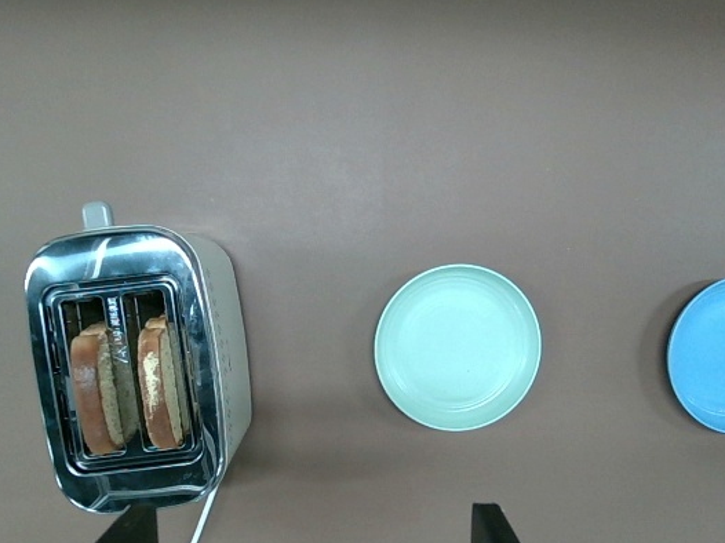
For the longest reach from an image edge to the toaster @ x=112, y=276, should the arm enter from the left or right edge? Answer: right
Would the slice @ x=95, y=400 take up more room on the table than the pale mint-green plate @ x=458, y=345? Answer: no
